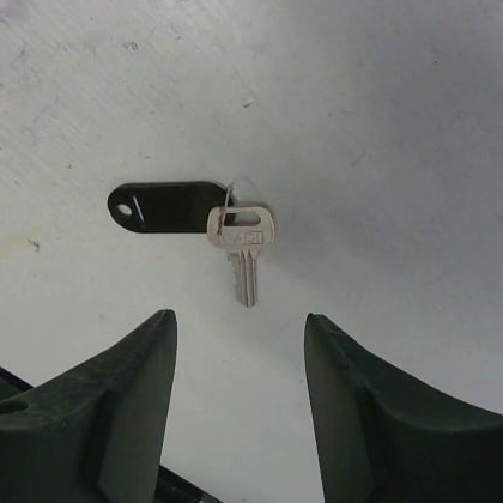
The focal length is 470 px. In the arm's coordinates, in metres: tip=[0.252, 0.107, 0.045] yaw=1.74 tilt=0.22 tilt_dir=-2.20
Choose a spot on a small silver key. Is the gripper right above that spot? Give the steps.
Small silver key: at (242, 240)
Where the gripper would land: (257, 245)
Error right in the image: about -0.006 m
Error up in the image: about 0.003 m
Image right, in the arm's axes = (cos(yaw), sin(yaw)) = (cos(1.74), sin(1.74)) = (-0.168, 0.986)
Image up, in the arm's axes = (-sin(yaw), cos(yaw)) = (-0.986, -0.168)
Move = error right * image right + error up * image up = -0.006 * (-0.168, 0.986) + 0.003 * (-0.986, -0.168) = (-0.002, -0.006) m
New position = tip + move = (0.252, 0.107) + (-0.002, -0.006) = (0.250, 0.101) m
Length of the move = sqrt((-0.002)^2 + (-0.006)^2) = 0.006 m
Lined up (within 0.02 m)? 0.006 < 0.02, so yes
